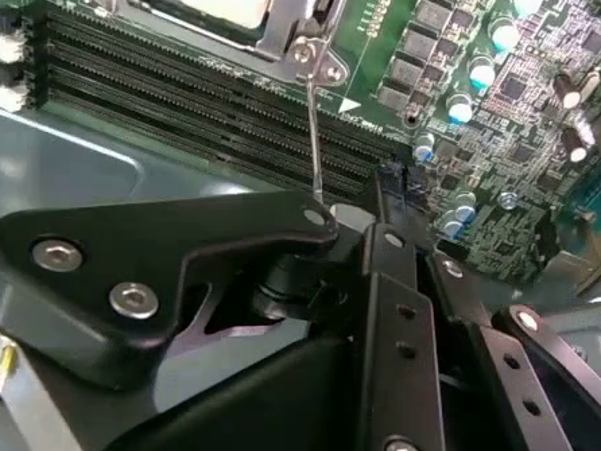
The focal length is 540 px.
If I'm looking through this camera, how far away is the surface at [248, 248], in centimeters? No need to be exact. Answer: 10
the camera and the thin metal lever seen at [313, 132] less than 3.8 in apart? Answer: no
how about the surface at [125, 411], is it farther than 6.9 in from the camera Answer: no
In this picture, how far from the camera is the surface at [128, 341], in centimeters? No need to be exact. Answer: 7
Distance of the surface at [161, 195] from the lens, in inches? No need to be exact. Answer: 8
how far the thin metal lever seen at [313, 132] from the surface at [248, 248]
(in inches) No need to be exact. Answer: 4
